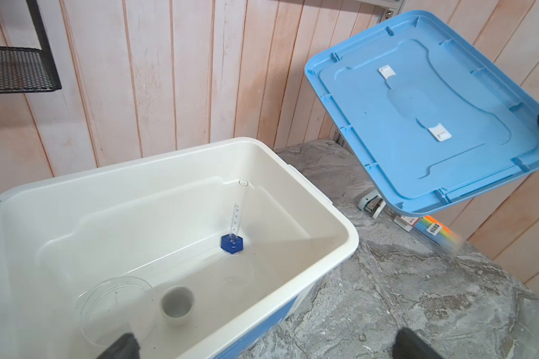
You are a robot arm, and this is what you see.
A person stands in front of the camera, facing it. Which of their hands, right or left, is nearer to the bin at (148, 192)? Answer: Right.
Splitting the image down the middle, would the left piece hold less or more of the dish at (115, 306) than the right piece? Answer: More.
